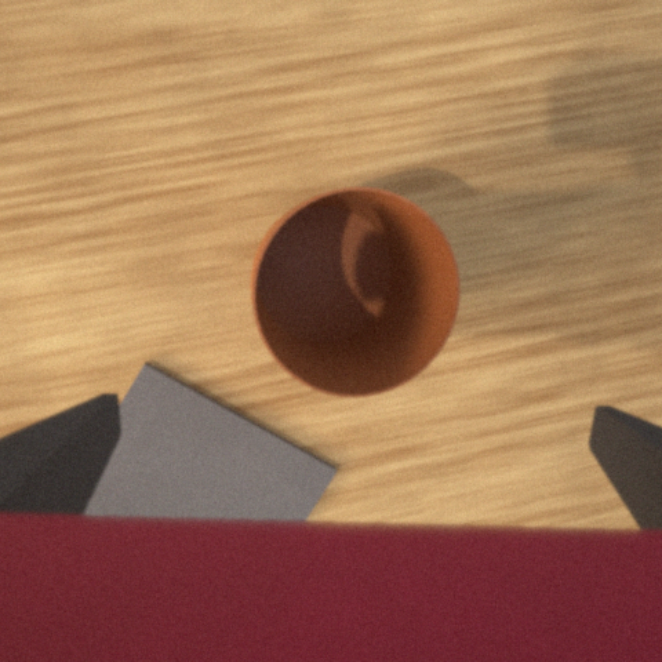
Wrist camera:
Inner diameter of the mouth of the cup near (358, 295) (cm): 6.8 centimeters
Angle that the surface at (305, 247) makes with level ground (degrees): 0°
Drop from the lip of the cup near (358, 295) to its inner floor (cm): 7.8 centimeters
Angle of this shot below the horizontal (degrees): 77°
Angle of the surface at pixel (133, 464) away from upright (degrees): 90°
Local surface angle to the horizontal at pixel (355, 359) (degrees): 87°
